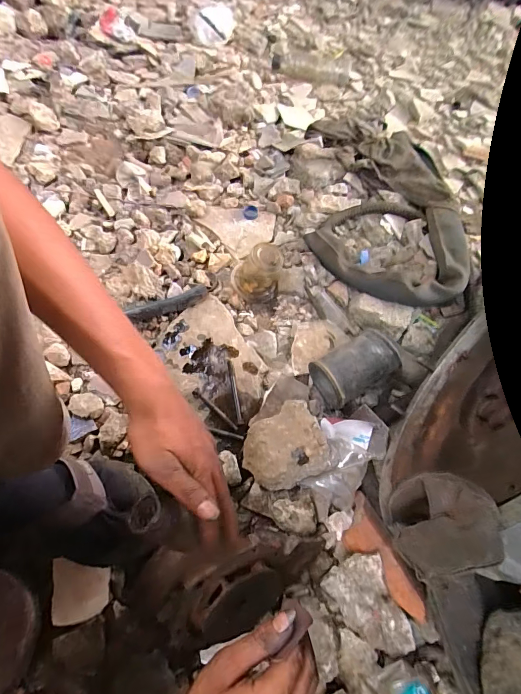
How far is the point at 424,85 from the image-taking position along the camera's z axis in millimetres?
909

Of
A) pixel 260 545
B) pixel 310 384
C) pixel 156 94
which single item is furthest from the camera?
pixel 156 94

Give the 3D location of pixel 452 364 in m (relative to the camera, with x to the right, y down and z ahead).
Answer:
(0.252, 0.024, 0.487)

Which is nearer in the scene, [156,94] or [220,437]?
[220,437]

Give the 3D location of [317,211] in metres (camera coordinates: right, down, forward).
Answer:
(0.111, -0.267, 0.727)

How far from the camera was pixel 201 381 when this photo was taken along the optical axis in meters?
0.556

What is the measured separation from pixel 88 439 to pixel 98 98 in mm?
784

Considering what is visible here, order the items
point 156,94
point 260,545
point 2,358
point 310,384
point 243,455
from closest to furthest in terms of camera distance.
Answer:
point 2,358 → point 260,545 → point 243,455 → point 310,384 → point 156,94

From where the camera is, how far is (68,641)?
40.8 cm

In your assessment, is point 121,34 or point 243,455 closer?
point 243,455

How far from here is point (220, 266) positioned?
0.676 m

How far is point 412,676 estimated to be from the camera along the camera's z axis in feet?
1.249

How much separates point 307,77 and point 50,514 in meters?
1.058

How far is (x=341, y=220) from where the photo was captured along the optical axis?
71.8 centimetres

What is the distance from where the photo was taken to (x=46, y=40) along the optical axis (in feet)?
2.934

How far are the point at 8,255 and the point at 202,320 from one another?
0.400 meters

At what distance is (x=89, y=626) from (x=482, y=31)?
61.29 inches

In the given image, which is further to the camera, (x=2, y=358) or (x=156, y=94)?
(x=156, y=94)

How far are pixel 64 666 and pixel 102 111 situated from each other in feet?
3.147

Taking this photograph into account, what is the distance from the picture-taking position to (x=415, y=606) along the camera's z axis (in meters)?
0.417

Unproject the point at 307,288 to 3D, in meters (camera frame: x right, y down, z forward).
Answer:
(0.082, -0.102, 0.645)

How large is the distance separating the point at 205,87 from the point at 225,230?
0.400 m

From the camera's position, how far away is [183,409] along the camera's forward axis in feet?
1.094
